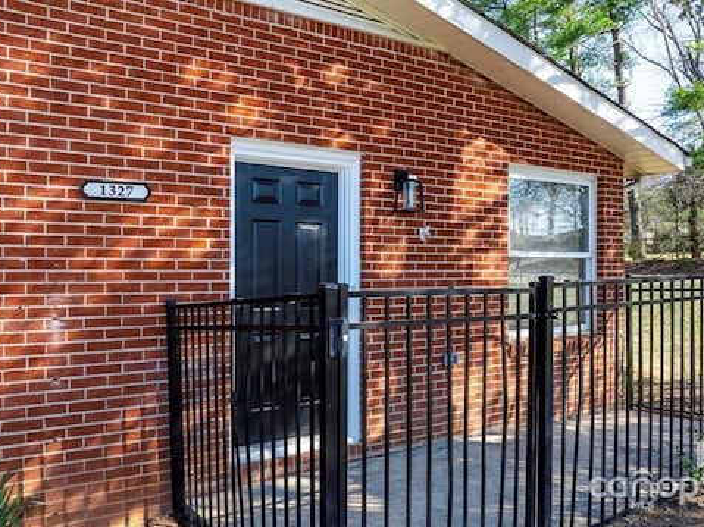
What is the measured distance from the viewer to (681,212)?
75.9 ft

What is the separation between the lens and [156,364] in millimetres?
3999

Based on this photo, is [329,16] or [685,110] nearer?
[329,16]

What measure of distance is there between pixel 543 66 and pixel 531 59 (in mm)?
135

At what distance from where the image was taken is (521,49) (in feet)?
16.9

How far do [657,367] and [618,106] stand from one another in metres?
4.78

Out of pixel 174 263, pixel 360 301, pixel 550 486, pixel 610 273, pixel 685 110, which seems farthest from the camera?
pixel 685 110

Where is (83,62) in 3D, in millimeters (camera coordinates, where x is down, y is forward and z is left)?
(-1138, 3776, 1518)

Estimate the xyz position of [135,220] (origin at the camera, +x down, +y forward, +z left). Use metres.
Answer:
(-0.25, 3.92, 1.27)

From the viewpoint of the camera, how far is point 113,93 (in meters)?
3.87

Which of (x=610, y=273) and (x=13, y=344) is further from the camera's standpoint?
(x=610, y=273)

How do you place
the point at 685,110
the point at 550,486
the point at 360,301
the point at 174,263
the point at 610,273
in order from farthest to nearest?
the point at 685,110, the point at 610,273, the point at 360,301, the point at 174,263, the point at 550,486

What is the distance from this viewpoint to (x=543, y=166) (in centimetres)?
599

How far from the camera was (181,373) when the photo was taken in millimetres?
3981

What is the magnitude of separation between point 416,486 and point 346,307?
213 cm

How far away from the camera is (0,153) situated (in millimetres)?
3531

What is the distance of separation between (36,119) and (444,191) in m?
3.04

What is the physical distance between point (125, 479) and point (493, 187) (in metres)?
3.67

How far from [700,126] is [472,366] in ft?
51.7

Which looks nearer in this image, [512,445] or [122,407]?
[122,407]

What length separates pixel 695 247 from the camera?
20473 millimetres

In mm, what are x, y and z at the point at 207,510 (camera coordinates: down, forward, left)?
(1468, 3941, 854)

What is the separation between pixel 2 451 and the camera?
139 inches
